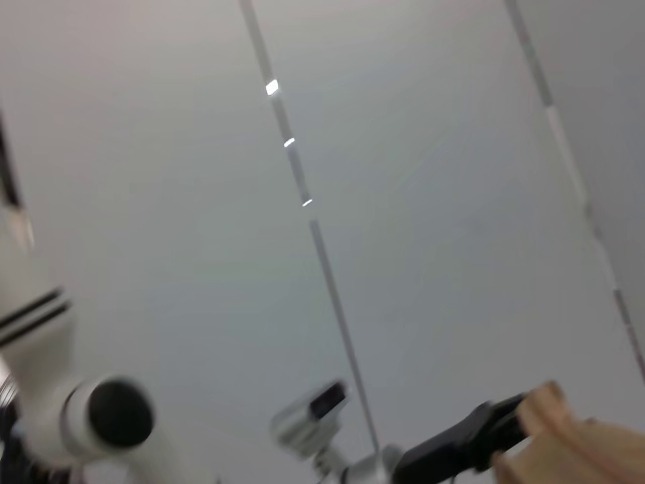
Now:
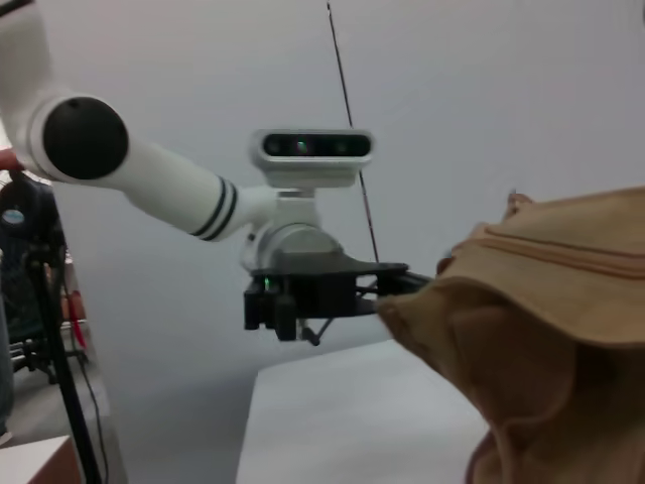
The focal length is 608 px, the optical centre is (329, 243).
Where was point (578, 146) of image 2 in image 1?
[555, 358]
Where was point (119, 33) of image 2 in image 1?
[131, 289]
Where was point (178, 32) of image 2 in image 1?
[184, 283]
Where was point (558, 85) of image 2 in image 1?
[527, 303]
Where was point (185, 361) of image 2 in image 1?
out of view
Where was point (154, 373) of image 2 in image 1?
out of view
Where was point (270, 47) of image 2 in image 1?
[266, 289]
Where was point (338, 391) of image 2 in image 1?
out of view
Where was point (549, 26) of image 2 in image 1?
[510, 254]
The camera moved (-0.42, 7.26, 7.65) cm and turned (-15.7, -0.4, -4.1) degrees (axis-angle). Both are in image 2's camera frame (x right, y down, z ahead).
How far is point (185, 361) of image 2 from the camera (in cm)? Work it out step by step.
In image 1: out of view, so can't triangulate
Depth ≈ 82.1 cm
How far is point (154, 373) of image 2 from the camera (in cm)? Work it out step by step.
In image 1: out of view, so can't triangulate
Depth ≈ 81.9 cm
